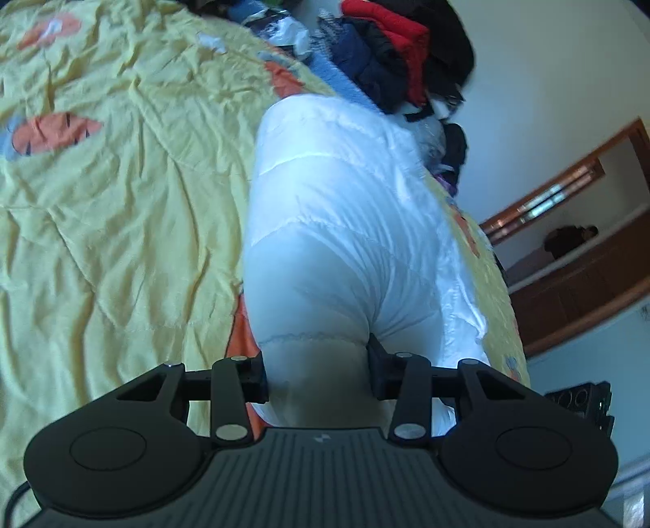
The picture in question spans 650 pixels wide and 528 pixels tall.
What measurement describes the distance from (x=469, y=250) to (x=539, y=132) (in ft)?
5.373

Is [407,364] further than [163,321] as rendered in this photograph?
No

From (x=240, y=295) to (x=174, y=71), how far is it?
10.63 inches

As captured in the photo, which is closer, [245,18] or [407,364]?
[407,364]

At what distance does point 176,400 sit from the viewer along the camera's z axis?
2.89 inches

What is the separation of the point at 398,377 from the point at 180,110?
11.70 inches

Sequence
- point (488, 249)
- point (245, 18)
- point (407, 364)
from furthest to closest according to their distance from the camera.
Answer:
point (488, 249)
point (245, 18)
point (407, 364)

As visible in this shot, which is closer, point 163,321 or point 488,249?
point 163,321

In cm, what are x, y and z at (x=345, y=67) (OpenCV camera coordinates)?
(10.6, -92.5, 116.4)

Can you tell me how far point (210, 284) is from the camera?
0.655ft

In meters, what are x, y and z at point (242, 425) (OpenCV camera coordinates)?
(-0.019, 0.036, 0.063)

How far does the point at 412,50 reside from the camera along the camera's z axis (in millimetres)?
1116

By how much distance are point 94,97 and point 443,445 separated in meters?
0.324

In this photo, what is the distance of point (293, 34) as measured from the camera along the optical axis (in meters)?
0.551

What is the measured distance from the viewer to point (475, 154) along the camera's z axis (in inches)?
70.19

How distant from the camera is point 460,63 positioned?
50.35 inches

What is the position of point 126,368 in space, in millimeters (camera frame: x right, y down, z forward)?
(-109, 55, 137)

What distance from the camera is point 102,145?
6.90 inches

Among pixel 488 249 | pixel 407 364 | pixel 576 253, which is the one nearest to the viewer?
pixel 407 364

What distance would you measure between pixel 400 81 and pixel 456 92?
502 millimetres

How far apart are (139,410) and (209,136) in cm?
26.7

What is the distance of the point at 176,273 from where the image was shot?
186 millimetres

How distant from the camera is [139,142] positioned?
202 millimetres
